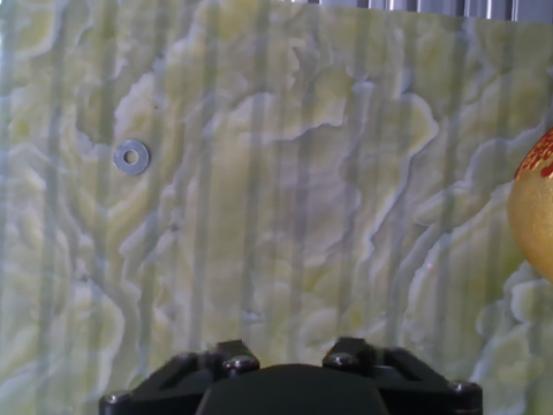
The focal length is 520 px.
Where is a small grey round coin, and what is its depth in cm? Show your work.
Pixel: (131, 153)
Opposite edges: (119, 145), (145, 170)
Span in the image = √((145 - 119)² + (170 - 145)²) = 36 px
Real span ≈ 2.8 cm
Distance from the camera = focal length · real span / span in the image = 520 · 2.8 / 36 = 40.4 cm
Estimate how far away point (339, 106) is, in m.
0.42
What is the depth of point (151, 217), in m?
0.42
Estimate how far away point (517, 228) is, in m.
0.37
